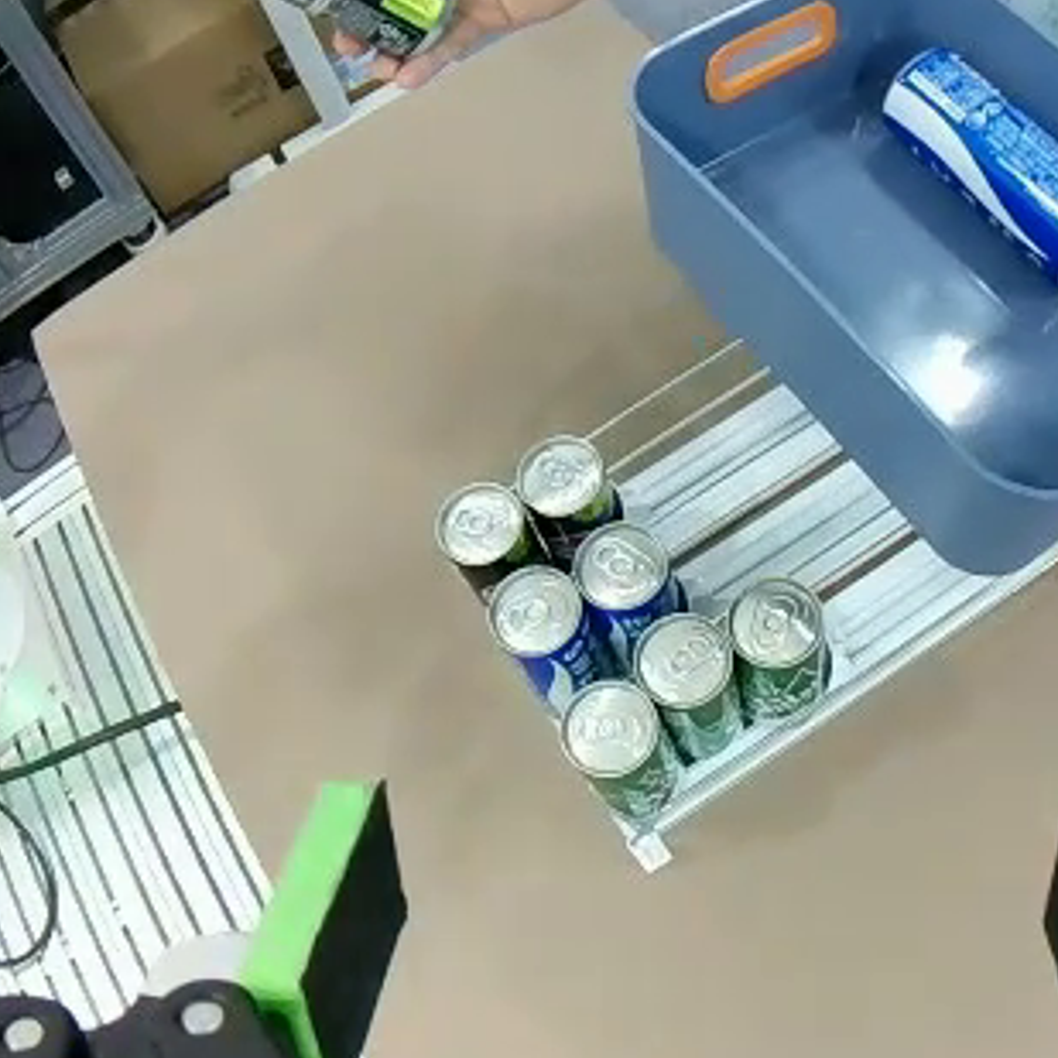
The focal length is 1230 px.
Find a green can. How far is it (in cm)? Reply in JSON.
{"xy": [611, 734], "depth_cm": 62.6}
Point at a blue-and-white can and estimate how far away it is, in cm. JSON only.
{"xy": [984, 145], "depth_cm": 56.7}
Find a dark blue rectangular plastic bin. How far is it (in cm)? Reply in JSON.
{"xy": [991, 395], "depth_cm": 57.1}
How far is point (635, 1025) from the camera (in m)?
0.688
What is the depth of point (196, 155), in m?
2.123
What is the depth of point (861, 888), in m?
0.711
